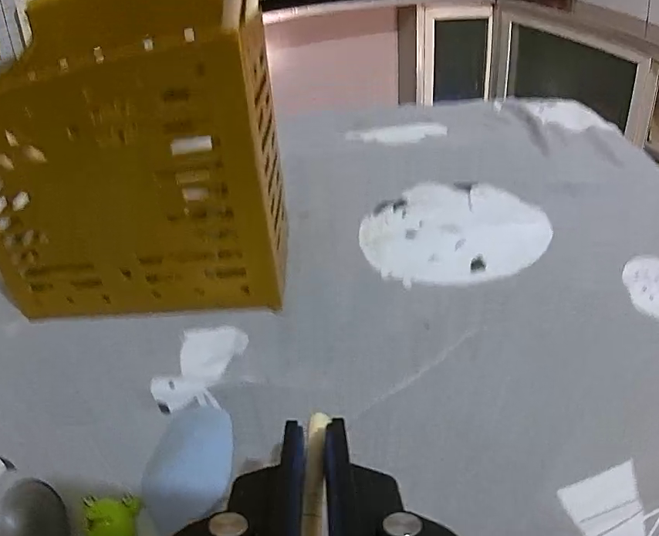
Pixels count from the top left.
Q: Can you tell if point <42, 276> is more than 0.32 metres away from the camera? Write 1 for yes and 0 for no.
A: 0
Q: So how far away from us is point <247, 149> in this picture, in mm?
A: It's about 178 millimetres away.
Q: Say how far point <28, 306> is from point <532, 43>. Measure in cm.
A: That's roughly 146.8 centimetres.
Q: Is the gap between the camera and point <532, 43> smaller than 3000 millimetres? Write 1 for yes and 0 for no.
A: 1
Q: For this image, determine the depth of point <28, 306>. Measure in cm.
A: Looks like 22.5 centimetres.
